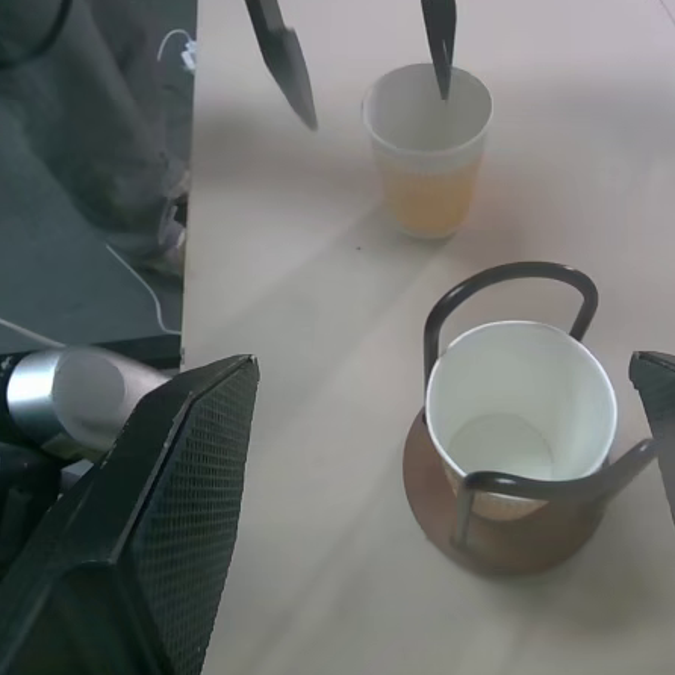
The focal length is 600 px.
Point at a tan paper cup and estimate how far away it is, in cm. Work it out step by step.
Position in the image: (429, 136)
Endpoints: (371, 136), (478, 162)
Apparent size = sqrt((478 - 371)^2 + (162 - 136)^2) = 110 px
Physical size ≈ 6.1 cm
Distance from the camera = focal length * physical size / apparent size = 600 * 6.1 / 110 = 33.3 cm
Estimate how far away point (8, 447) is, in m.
0.394
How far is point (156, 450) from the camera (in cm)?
6.8
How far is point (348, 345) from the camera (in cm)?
34.9
